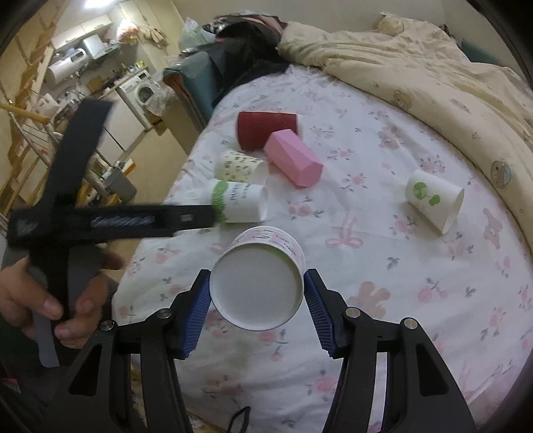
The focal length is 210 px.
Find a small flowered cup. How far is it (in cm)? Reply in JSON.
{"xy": [240, 167], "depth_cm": 30.9}
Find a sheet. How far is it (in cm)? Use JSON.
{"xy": [383, 213], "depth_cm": 25.3}
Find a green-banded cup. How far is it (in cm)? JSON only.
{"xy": [240, 202], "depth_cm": 26.9}
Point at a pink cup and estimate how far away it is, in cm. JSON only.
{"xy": [293, 158], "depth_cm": 29.6}
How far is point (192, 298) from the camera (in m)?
0.084
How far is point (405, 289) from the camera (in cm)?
18.8
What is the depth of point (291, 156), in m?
0.298
